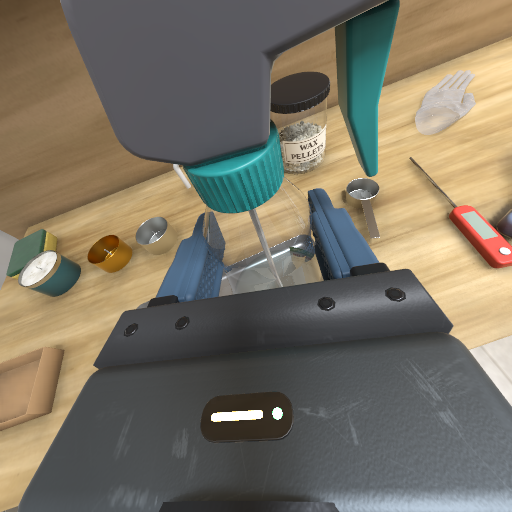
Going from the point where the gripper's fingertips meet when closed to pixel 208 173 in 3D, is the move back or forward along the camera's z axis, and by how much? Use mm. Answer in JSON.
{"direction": "back", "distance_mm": 84}

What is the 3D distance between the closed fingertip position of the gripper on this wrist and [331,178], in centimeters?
29.1

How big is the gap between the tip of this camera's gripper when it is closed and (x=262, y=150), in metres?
0.08

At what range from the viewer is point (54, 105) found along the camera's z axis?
373mm

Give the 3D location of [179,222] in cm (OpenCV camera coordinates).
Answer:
(-14.6, -6.4, 41.8)

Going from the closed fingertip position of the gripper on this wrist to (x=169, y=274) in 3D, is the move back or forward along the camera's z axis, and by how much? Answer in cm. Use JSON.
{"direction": "back", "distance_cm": 4.8}

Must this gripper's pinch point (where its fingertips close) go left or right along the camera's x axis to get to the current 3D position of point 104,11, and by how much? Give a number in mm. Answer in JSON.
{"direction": "left", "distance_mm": 33}

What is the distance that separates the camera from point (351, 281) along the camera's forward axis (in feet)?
0.21

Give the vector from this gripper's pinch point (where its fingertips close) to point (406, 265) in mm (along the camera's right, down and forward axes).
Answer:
(187, 38, 127)

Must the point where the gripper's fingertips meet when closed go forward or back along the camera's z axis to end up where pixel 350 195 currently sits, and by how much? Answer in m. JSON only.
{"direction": "forward", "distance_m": 0.178}

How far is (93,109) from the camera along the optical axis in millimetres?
392

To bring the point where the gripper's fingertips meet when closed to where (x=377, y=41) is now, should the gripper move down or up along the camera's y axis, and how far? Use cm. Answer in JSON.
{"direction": "up", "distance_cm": 2.6}

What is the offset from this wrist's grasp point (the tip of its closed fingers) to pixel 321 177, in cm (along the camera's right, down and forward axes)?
(11.3, -11.6, 24.3)

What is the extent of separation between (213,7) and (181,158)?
0.03 m

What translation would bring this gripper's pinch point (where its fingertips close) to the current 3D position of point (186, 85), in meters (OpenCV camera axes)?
(-0.021, -0.015, -0.100)

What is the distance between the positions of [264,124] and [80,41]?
4.2cm

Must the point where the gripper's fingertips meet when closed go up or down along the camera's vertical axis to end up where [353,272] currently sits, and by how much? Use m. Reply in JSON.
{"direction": "down", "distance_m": 0.031}

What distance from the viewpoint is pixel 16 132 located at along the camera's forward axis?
1.271 feet

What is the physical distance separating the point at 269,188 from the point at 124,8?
52mm

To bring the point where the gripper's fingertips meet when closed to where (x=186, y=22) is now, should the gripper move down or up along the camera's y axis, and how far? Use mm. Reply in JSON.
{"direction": "up", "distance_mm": 20}
